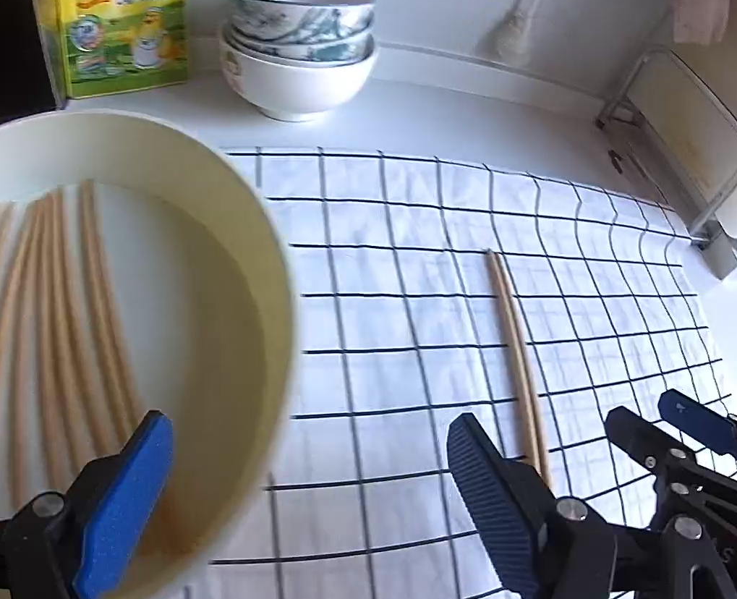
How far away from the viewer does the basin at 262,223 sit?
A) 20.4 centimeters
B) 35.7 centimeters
A)
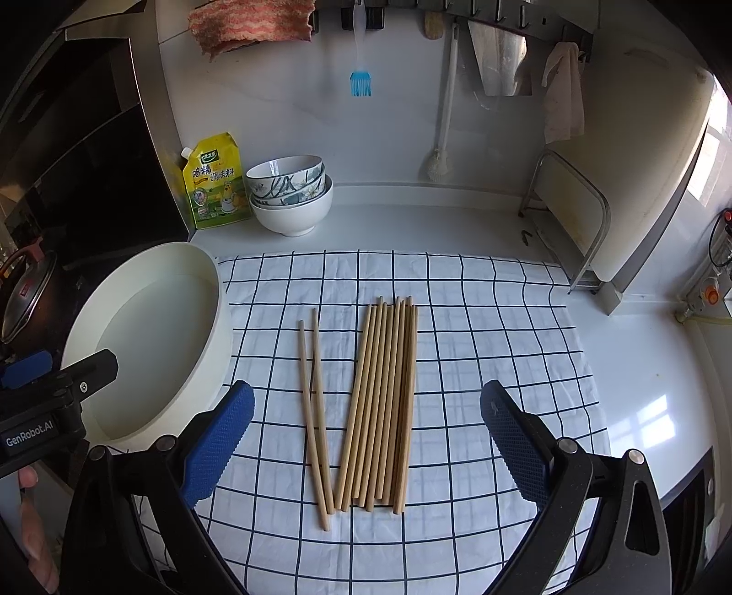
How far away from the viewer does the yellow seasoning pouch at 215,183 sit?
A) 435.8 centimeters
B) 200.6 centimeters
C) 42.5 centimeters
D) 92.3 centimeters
C)
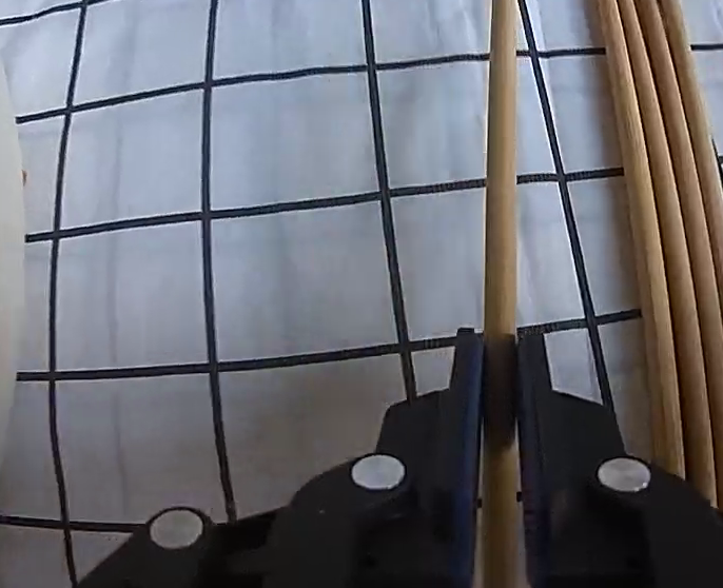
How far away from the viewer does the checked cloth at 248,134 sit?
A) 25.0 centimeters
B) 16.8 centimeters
B)
